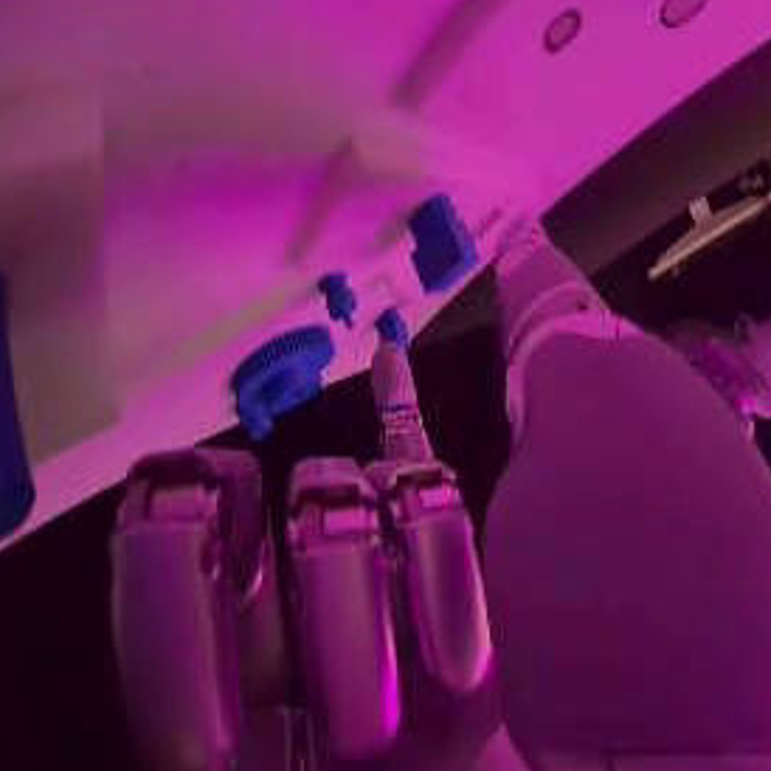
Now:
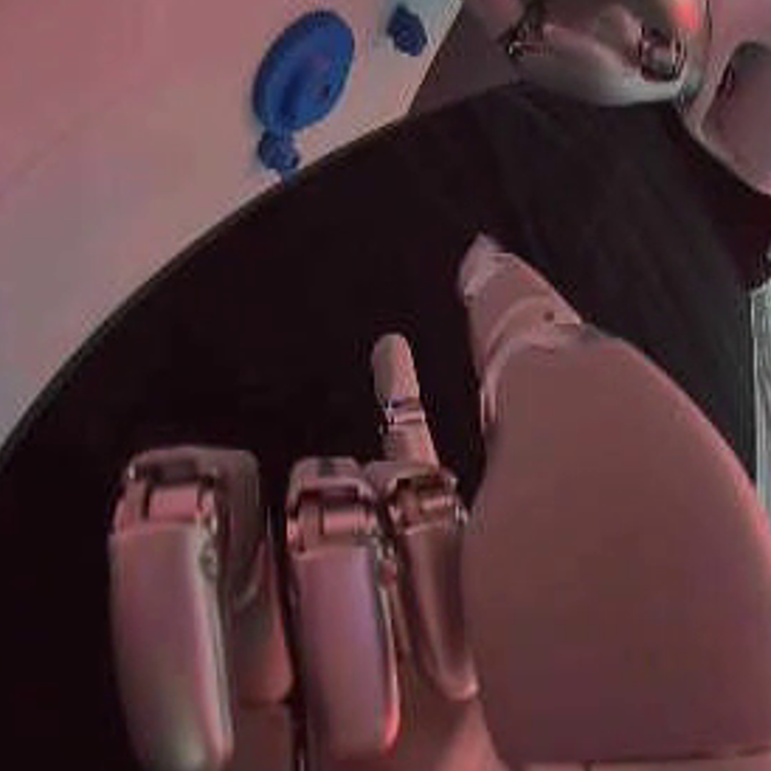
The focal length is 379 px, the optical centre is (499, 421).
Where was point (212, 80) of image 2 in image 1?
[188, 381]
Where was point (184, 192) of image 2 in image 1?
[159, 438]
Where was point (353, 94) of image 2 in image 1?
[335, 359]
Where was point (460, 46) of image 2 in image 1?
[454, 311]
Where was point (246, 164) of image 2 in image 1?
[221, 415]
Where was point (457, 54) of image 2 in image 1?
[450, 316]
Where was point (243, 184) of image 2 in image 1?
[217, 425]
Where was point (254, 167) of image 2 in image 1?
[230, 415]
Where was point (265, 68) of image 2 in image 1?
[242, 370]
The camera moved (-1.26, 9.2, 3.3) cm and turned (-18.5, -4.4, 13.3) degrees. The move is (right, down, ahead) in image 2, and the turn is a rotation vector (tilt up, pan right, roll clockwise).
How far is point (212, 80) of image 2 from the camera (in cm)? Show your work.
Same point in image 1: (188, 381)
Lens distortion: too large to triangulate
Depth by eye ≈ 11.1 cm
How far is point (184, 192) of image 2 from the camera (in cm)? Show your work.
Same point in image 1: (159, 438)
Lens distortion: too large to triangulate
Depth by eye ≈ 14.3 cm
